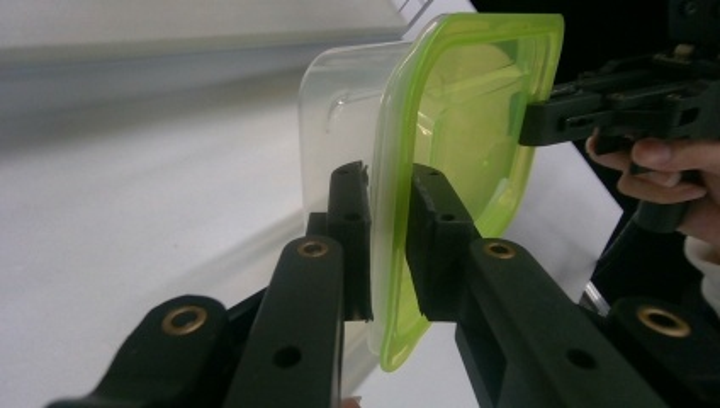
closest to lens, the spot at pixel 552,327 or the spot at pixel 557,221 = the spot at pixel 552,327
the spot at pixel 669,223 range from camera = 9.2 inches
the spot at pixel 652,82 distance to camera = 8.3 inches
the spot at pixel 610,191 compared to the spot at pixel 681,114, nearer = the spot at pixel 681,114
straight-line distance the spot at pixel 669,223 to the spot at pixel 610,191 = 11.2 inches
depth of the spot at pixel 330,279 = 2.6 inches
distance from the spot at pixel 557,221 to the spot at pixel 552,327 = 14.2 inches
